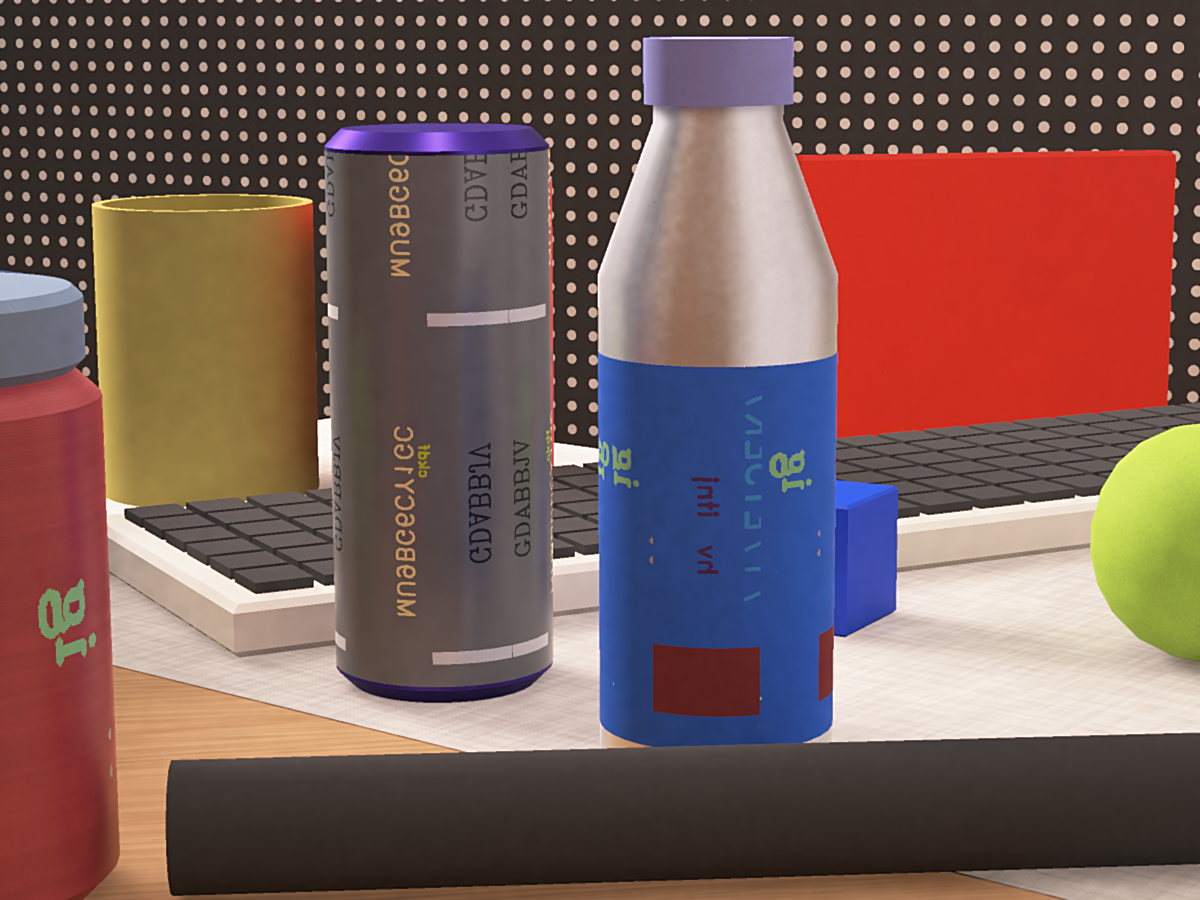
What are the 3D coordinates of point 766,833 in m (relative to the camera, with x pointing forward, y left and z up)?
(0.463, -0.030, -0.070)

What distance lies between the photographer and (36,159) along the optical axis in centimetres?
495.4

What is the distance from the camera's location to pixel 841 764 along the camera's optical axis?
1.537ft

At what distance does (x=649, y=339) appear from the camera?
1.629 ft

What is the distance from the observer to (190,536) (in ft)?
2.312

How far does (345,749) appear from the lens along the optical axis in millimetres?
563

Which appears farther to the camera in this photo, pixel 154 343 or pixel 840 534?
pixel 154 343

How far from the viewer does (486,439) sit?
23.06 inches

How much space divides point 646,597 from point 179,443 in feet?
1.155

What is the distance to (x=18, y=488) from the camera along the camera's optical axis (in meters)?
0.434

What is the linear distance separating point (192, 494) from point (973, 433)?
26.5 cm

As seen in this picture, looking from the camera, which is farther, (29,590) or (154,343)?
(154,343)

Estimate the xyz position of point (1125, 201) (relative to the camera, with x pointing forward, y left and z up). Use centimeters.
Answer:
(282.1, -58.6, 27.7)

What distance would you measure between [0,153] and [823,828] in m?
4.733

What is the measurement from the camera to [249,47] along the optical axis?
185.27 inches

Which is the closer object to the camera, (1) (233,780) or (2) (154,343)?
(1) (233,780)

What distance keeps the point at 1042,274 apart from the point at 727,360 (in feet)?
7.810

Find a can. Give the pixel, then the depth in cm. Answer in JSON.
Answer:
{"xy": [440, 408], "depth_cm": 58.2}
